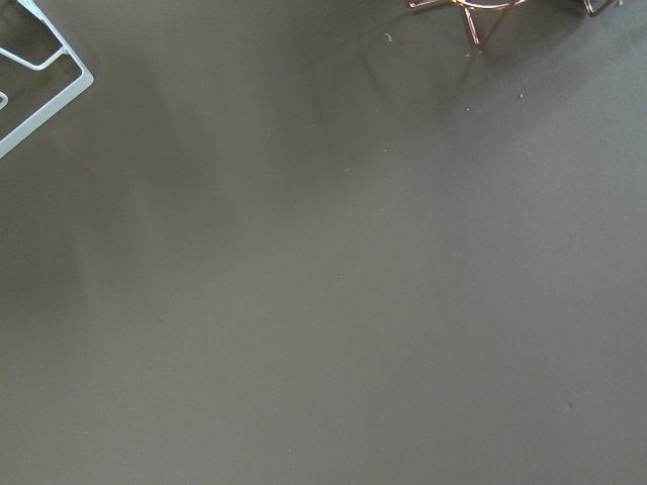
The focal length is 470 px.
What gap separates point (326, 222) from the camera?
0.350 meters

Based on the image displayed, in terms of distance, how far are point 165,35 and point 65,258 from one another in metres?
0.184

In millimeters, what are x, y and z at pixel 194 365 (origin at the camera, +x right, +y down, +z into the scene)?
(-96, 89, 349)

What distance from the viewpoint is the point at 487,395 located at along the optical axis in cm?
34.4

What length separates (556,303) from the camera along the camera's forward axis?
34.4 cm

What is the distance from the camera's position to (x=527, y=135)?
34.9 cm

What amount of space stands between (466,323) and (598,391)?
0.108m

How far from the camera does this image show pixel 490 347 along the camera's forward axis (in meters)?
0.345

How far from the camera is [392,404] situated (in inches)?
13.58

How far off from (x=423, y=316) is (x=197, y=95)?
0.236m

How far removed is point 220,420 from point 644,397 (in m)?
0.311

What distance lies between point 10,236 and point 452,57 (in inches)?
14.14

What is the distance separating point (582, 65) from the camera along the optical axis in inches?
13.76

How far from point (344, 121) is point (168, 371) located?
0.227 metres

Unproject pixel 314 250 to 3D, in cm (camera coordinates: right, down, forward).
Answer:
(-0.7, 0.4, 34.9)

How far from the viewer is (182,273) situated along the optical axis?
35.1cm

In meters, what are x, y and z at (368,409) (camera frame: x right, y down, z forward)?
(0.033, 0.121, 0.345)

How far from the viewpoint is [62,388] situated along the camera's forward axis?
13.80 inches
